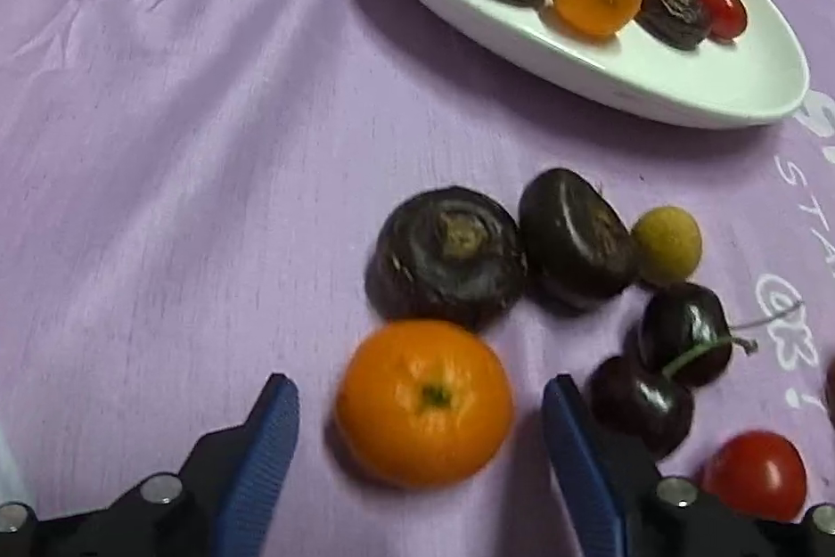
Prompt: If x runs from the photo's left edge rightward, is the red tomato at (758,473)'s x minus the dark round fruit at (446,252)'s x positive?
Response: yes

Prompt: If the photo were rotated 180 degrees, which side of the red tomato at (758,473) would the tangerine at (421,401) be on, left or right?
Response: right

